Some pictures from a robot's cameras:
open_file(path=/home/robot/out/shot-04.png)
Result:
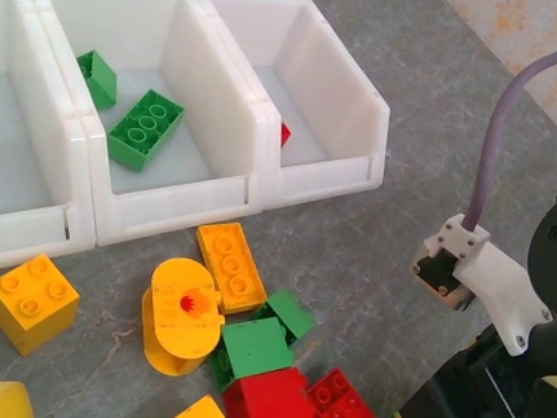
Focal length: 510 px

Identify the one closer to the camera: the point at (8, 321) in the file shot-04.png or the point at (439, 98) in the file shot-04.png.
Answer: the point at (8, 321) in the file shot-04.png
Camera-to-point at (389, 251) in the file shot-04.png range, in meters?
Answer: 0.433m
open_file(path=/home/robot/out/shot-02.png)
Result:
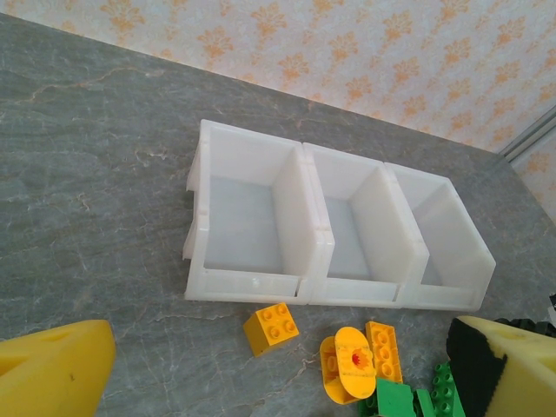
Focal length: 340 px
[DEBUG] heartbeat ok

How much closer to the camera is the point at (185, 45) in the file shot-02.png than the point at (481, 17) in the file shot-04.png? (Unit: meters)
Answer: 0.271m
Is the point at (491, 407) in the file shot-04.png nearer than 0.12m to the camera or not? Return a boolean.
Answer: false
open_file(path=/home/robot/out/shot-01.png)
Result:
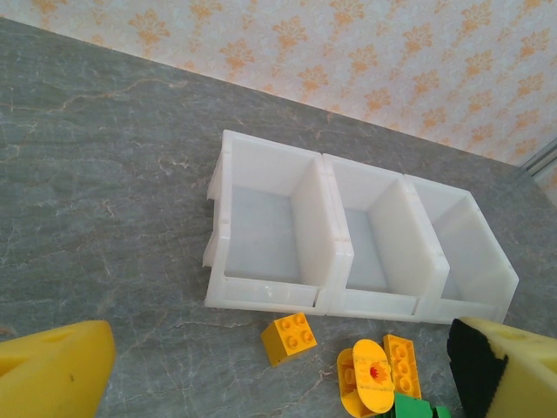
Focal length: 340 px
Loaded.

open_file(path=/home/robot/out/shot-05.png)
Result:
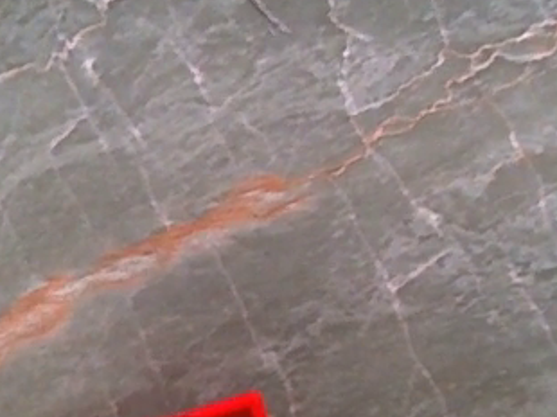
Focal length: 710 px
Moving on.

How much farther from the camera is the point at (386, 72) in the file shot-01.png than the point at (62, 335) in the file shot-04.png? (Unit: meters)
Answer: 0.341m
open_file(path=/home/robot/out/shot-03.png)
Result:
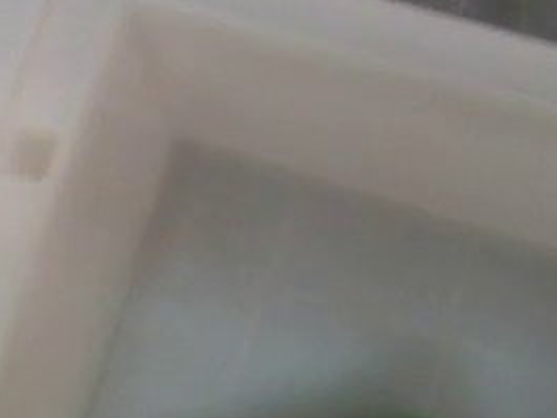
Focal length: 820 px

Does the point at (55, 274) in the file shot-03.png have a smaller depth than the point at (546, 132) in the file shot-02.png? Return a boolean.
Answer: true
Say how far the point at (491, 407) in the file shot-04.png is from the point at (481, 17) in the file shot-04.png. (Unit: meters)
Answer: 0.740m
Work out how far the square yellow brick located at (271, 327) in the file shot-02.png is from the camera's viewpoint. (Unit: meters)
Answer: 0.297m
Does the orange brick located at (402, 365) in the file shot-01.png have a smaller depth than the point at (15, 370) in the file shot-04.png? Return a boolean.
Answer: false
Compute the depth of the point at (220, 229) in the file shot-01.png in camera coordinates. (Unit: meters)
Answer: 0.293m
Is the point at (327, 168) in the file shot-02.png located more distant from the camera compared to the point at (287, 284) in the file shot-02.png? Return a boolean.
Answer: true
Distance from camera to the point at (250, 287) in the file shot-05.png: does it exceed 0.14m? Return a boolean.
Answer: false
